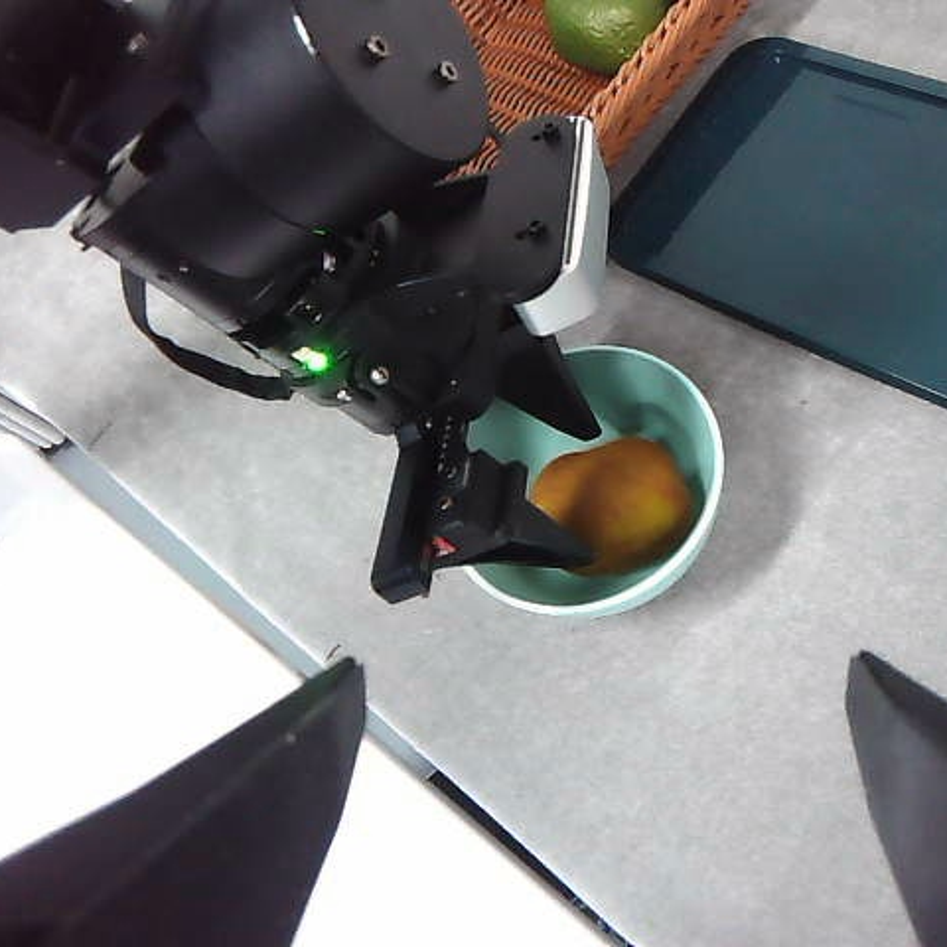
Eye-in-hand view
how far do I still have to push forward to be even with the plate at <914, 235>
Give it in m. around 0.333m
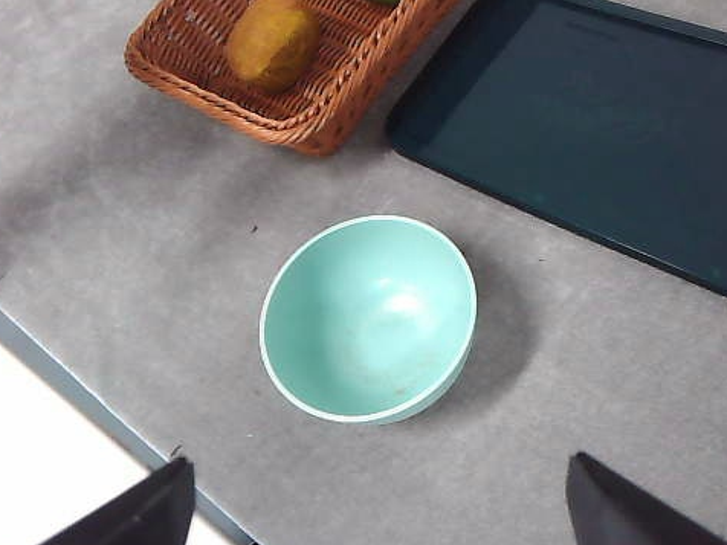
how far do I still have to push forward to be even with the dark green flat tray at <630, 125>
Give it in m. around 0.335m
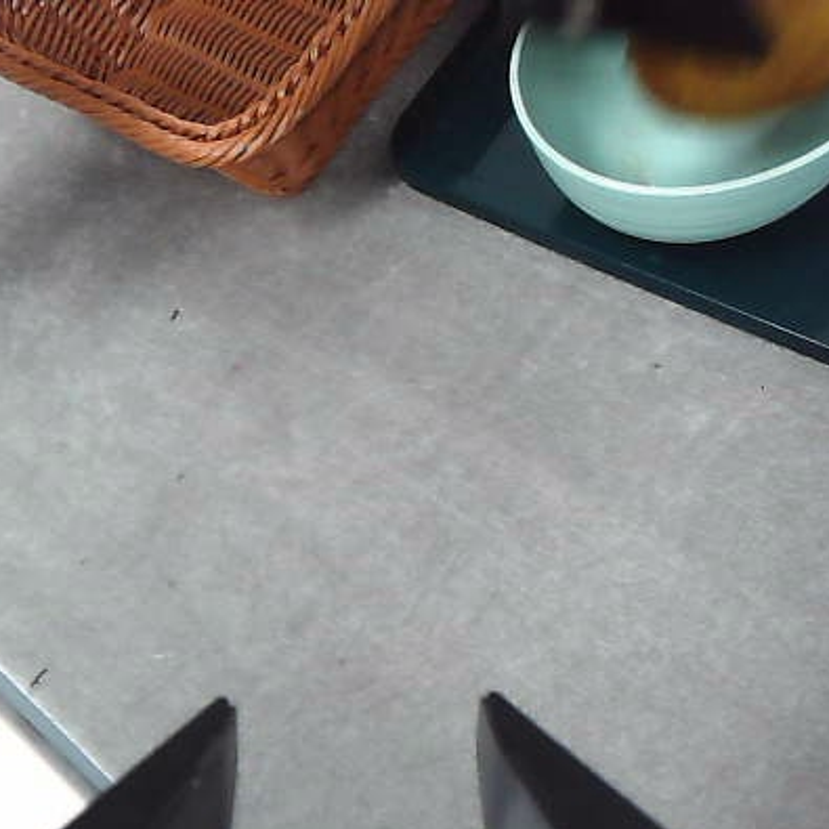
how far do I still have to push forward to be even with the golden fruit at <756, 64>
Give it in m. around 0.223m
